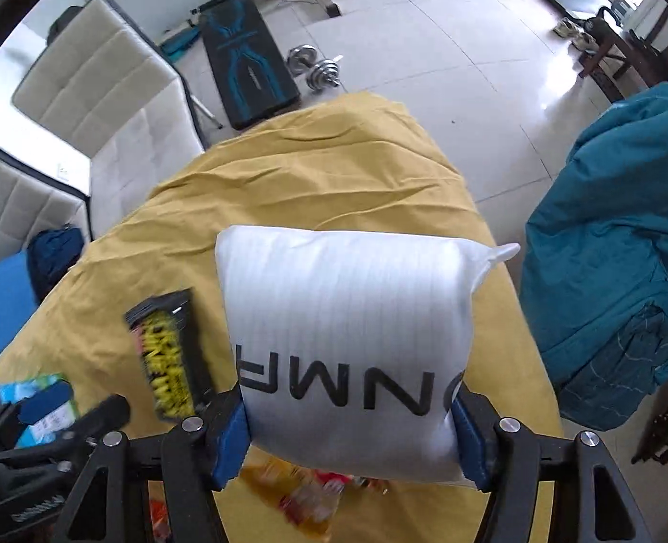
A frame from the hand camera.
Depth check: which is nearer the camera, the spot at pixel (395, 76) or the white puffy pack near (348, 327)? The white puffy pack near (348, 327)
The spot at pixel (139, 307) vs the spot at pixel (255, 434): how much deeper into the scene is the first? About 0.114 m
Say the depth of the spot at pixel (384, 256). About 0.083 m
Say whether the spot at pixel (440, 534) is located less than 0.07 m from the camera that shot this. No
